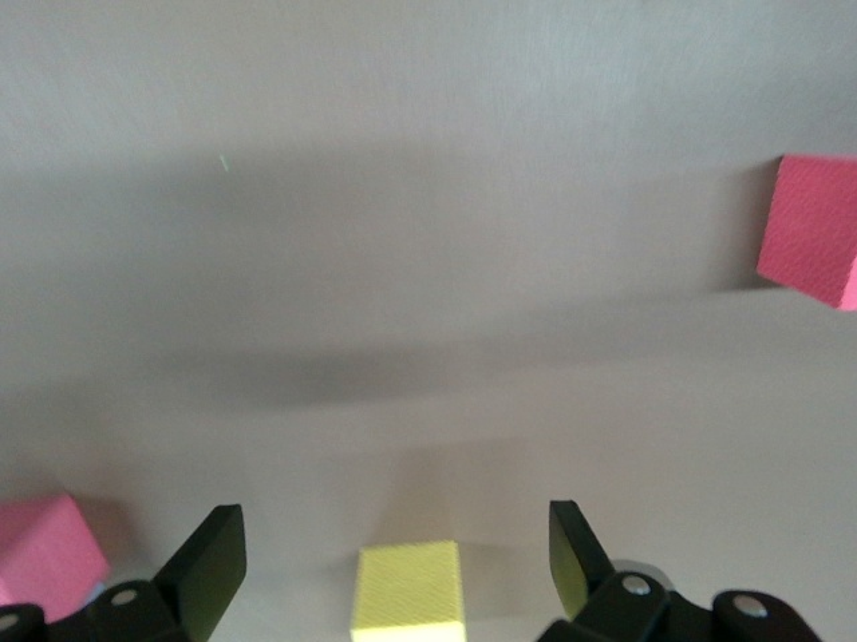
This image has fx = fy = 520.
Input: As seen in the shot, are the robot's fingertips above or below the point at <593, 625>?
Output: above
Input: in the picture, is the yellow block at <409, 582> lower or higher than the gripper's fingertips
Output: lower
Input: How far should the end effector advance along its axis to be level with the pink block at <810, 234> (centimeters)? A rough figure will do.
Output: 8 centimeters
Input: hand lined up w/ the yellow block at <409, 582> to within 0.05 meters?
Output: no
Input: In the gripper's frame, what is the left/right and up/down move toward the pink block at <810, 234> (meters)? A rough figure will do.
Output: right 0.18 meters and up 0.09 meters
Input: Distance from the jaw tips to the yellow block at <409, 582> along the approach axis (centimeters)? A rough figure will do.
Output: 13 centimeters
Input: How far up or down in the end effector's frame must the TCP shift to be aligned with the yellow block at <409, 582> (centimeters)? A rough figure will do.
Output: down 11 centimeters
